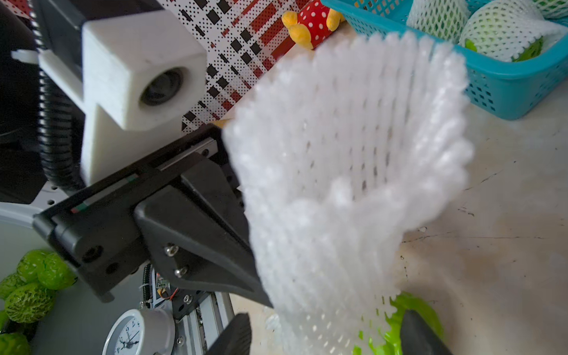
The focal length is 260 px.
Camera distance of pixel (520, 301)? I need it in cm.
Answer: 19 cm.
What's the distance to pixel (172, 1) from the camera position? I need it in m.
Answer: 0.55 m.
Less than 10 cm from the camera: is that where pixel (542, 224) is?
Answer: No.
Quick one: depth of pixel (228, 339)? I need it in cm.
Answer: 8 cm.
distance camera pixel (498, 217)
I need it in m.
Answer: 0.22 m.
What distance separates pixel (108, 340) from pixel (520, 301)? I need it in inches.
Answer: 19 in.
